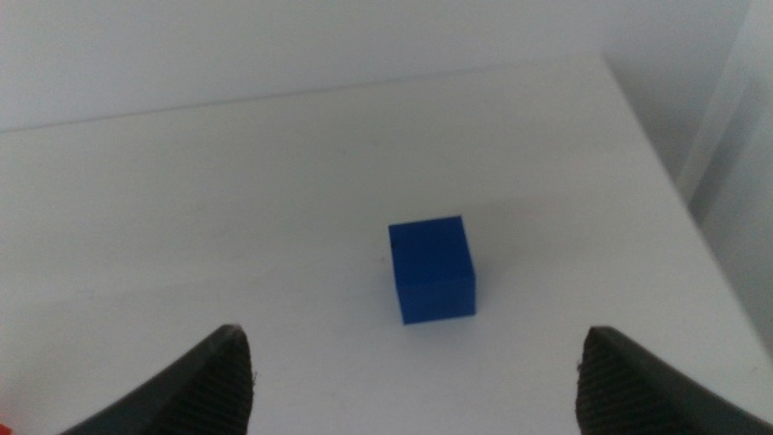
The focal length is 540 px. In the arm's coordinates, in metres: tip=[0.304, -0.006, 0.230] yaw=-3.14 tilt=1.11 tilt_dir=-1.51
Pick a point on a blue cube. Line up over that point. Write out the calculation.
Blue cube: pixel (431, 268)
Where the gripper would land: below the image
Offset right in the image: about 0.004 m
Offset up in the image: about 0.154 m
Image right, in the arm's axes = (cos(yaw), sin(yaw)) = (cos(-3.14), sin(-3.14)) = (-1.000, -0.002)
Image up, in the arm's axes = (-sin(yaw), cos(yaw)) = (0.002, -1.000)
Move = offset right * image right + offset up * image up = 0.004 * (-1.000, -0.002) + 0.154 * (0.002, -1.000) = (-0.004, -0.154) m
Goal = tip + move = (0.304, -0.006) + (-0.004, -0.154) = (0.300, -0.160) m
Length of the move = sqrt((-0.004)^2 + (-0.154)^2) = 0.154 m
Lined up before moving (within 0.02 m)? 0.154 >= 0.02, so no
